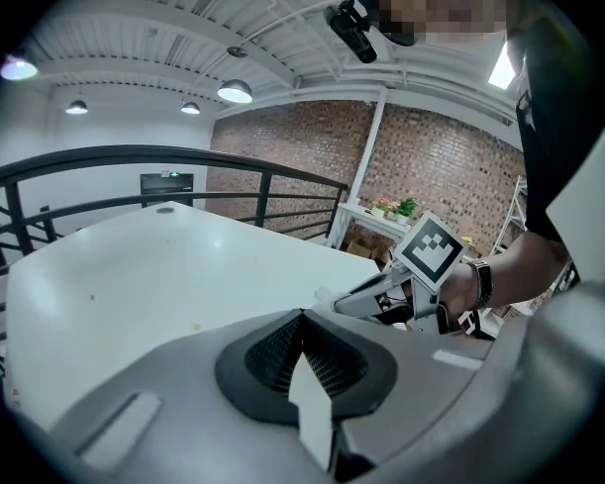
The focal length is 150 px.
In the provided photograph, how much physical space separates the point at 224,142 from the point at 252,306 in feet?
17.64

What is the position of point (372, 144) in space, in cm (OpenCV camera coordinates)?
(96.3, -134.1, 171.9)

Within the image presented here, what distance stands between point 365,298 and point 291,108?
11.566ft

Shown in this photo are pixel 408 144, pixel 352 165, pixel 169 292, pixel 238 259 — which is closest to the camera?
pixel 169 292

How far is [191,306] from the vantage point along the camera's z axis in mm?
171

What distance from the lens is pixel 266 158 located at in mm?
3005

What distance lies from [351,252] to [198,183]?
580.4 cm

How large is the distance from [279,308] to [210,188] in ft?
19.64

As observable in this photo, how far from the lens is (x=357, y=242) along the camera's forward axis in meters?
2.23

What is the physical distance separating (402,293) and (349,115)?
276.1cm

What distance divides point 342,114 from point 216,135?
4.45 m

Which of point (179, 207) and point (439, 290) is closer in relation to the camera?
point (439, 290)

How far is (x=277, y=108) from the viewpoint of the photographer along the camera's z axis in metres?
2.55

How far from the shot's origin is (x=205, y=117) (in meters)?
3.64

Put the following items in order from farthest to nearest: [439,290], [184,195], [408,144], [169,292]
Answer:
[408,144] → [184,195] → [169,292] → [439,290]

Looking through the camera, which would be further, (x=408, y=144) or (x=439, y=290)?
(x=408, y=144)

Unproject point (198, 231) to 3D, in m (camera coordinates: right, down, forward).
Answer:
(-0.276, -0.028, 0.352)

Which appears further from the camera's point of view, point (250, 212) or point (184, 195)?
point (250, 212)

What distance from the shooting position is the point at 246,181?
11.634 feet

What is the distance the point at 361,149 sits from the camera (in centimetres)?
194.2

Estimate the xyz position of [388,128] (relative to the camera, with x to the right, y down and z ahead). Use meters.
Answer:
(1.219, -1.607, 1.632)

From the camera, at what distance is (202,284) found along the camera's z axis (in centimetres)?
21.0

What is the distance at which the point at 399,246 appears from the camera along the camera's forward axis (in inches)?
5.97
